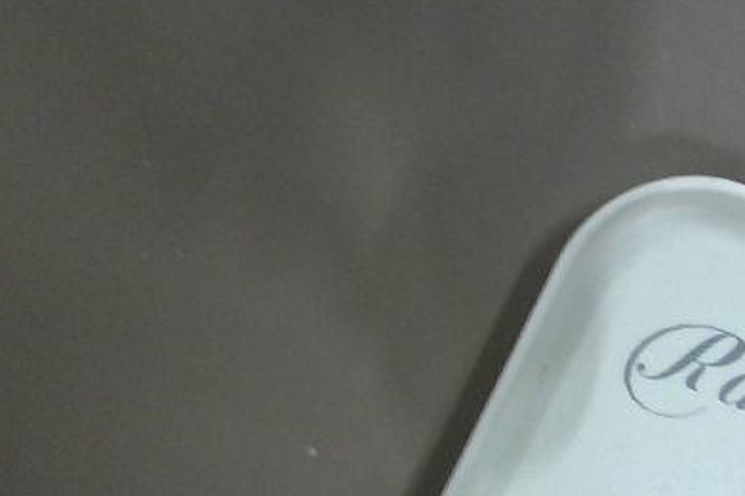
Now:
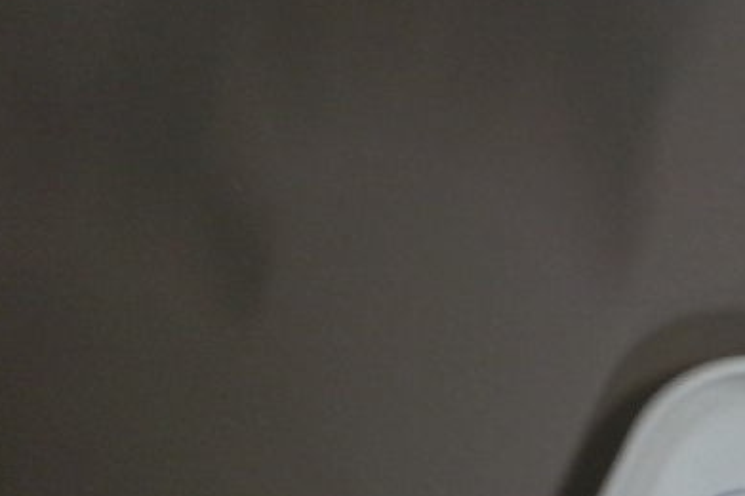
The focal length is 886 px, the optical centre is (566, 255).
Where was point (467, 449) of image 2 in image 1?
[387, 280]
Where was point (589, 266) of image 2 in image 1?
[508, 79]
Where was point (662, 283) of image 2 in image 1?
[588, 97]
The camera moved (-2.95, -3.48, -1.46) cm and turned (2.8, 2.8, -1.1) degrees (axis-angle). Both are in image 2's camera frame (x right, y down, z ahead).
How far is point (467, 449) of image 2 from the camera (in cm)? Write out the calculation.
In image 1: (387, 280)
Lens distortion: small
With the camera's turn undone = (387, 280) rotated by (-2.8, -2.8, 1.1) degrees = (340, 320)
Disparity in y = 320 - 449 = -129 px
Pixels from centre = 320 - 255 = 65 px
Depth = (focal length * move down - pixels from centre * move ahead) / disparity = (886 * (-3.48) - 65 * (-1.46)) / (-129) = (-3083.28 - (-94.9)) / (-129) = -2988.38 / (-129) = 23.2 cm
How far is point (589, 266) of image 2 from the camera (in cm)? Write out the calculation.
In image 1: (508, 79)
Lens distortion: small
With the camera's turn undone = (508, 79) rotated by (-2.8, -2.8, 1.1) degrees = (468, 121)
Disparity in y = 121 - 266 = -145 px
Pixels from centre = 121 - 255 = -134 px
Depth = (focal length * move down - pixels from centre * move ahead) / disparity = (886 * (-3.48) - (-134) * (-1.46)) / (-145) = (-3083.28 - 195.64) / (-145) = -3278.92 / (-145) = 22.6 cm
